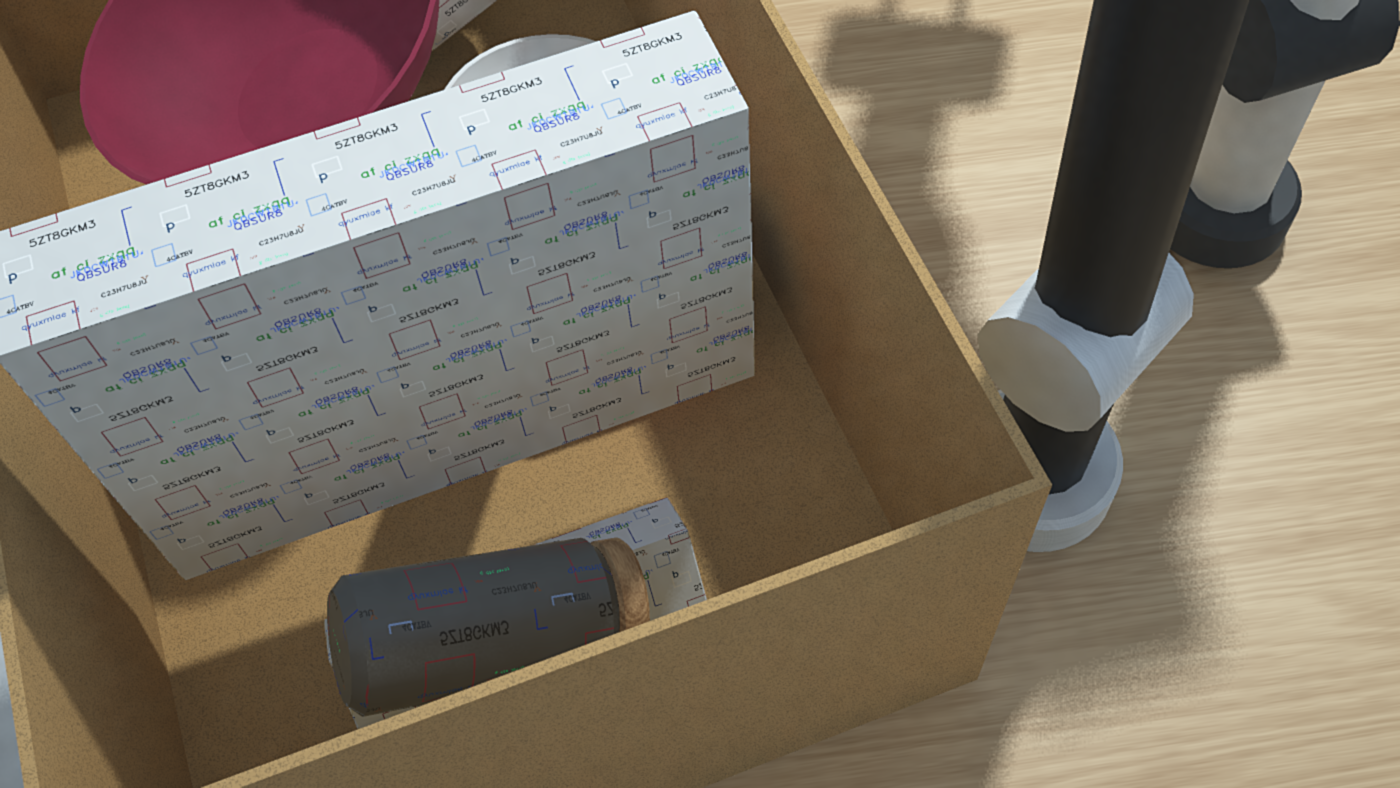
Prompt: Where along the depth axis is the bowl at (242, 74), counting from the camera? Give it in centimetres. Leave out the unit.
Response: 80.3

Prompt: I'd like the distance from the camera to the jar at (475, 618). Give it in centimetres. Leave out the unit.
Response: 66.6

Prompt: Kindly provide the distance between the bowl at (242, 74) and the jar at (475, 618). Give it in centimetres. Leave out the unit.
Response: 33.8

Prompt: If you measured straight from the box at (396, 296) to the point at (903, 349) with a ruler, what would you get? Give it in centimetres. Leave out the unit.
Response: 24.2

Prompt: What's the camera's distance to the box at (396, 296)? Give it in centimetres. Leave out the unit.
Response: 58.6

